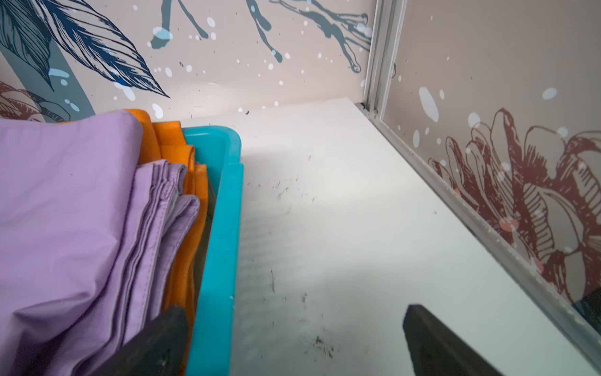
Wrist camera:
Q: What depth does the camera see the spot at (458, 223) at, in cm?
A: About 27.2 centimetres.
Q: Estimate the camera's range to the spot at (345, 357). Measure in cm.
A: About 17.7 centimetres.
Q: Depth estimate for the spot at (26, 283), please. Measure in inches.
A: About 4.2 inches.
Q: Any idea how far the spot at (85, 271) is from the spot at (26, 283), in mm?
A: About 28 millimetres.
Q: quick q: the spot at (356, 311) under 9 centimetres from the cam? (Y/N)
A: N.
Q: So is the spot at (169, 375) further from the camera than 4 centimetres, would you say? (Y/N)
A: Y.
